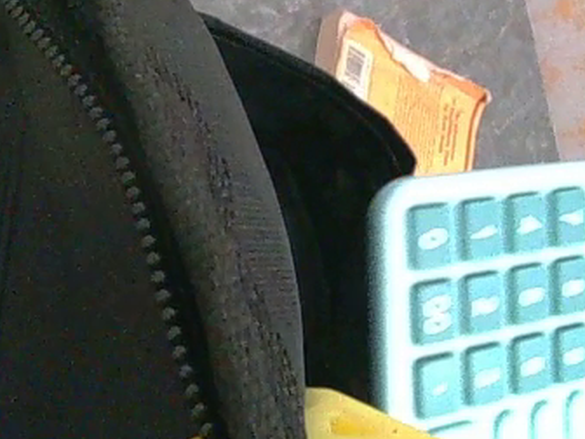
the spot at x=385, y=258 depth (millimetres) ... 187
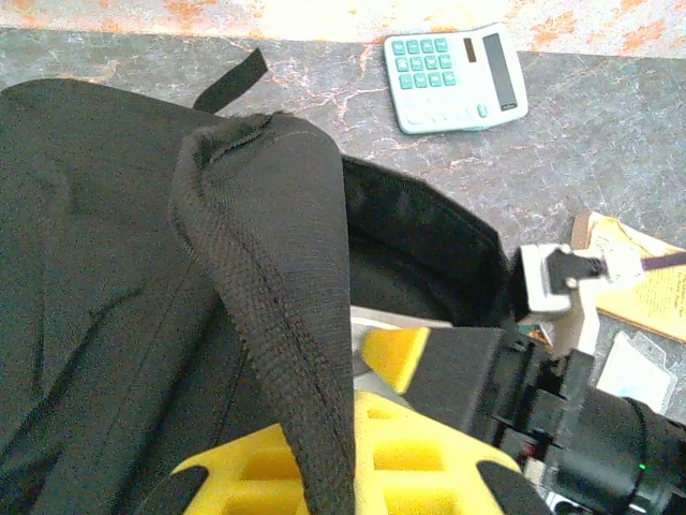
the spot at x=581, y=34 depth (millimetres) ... 532
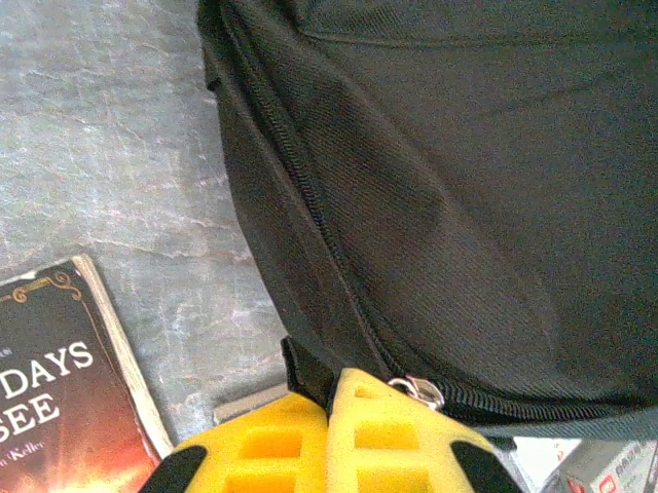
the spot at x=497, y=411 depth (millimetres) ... 147
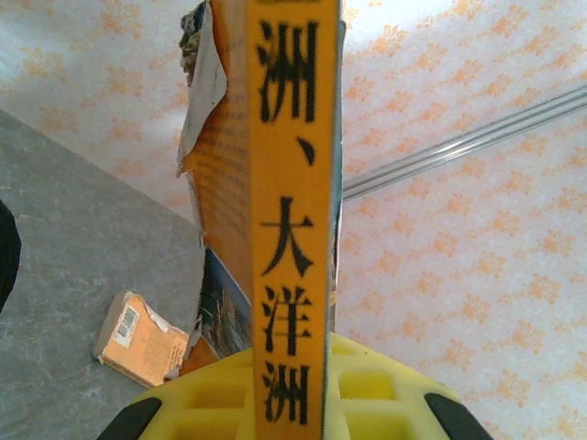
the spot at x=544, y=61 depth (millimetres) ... 660
